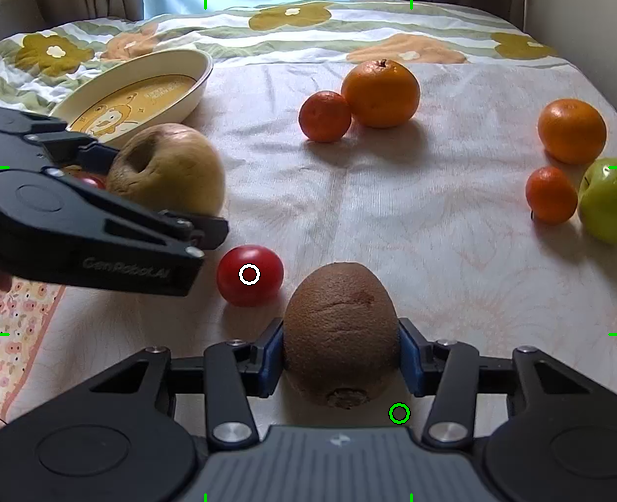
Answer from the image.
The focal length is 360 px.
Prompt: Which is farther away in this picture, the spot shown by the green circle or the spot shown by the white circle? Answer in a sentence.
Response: The spot shown by the white circle is more distant.

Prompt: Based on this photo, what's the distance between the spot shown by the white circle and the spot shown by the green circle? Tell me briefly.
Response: approx 9.3 centimetres

